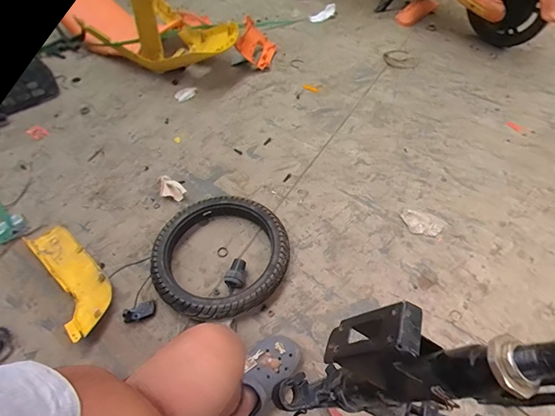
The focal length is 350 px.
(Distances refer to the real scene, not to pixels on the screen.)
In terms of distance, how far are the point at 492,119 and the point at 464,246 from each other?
60.6 cm

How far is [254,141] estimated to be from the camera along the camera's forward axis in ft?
4.032

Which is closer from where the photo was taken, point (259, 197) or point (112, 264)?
point (112, 264)

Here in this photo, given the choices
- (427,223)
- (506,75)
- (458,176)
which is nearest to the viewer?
(427,223)

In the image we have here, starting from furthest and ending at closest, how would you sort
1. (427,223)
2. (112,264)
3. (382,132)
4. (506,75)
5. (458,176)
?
(506,75) > (382,132) > (458,176) > (427,223) > (112,264)

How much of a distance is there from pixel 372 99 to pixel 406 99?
0.132 m

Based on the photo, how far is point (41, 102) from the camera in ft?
4.033

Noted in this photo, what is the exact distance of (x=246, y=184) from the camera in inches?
44.25

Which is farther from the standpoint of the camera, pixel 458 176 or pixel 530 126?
pixel 530 126

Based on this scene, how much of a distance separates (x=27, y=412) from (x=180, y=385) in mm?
145

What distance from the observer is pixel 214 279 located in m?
0.933

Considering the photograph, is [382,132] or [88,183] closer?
[88,183]

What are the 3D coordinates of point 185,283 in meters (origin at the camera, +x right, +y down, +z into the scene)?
(-0.242, 0.199, 0.923)

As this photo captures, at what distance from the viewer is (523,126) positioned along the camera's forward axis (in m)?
1.293

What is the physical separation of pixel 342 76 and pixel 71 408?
1.452m

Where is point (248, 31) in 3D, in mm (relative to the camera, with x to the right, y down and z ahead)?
(-123, -751, 1493)

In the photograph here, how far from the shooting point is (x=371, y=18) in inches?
69.05

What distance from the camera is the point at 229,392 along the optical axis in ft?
1.325

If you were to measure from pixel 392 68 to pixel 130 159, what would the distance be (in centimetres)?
112.8

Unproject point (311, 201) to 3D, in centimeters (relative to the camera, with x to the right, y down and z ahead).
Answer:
(10.6, -2.0, 109.3)

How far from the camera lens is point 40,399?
0.301 m

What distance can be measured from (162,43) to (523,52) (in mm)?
1571

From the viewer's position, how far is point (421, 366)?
1.128ft
